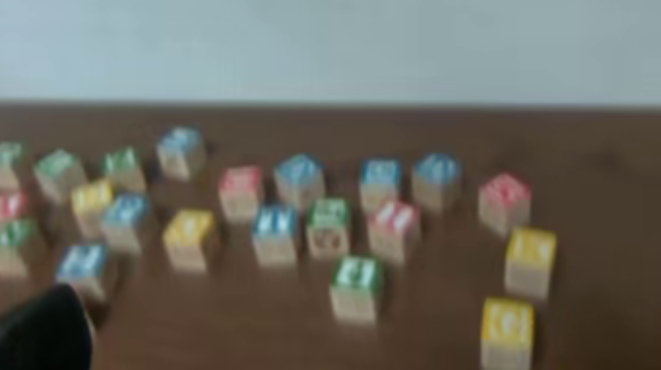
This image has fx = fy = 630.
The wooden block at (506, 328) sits 31.5 centimeters from the gripper's fingertips.
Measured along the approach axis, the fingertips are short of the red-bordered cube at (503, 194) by 34.0 centimeters.
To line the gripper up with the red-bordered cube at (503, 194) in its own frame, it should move 8.7 centimeters to the right and 20.0 centimeters down.
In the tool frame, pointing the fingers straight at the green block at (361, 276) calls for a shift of 1.9 centimeters to the left and 21.6 centimeters down.
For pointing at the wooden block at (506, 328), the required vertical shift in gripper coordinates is down.
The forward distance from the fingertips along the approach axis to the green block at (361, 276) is 26.5 centimeters.
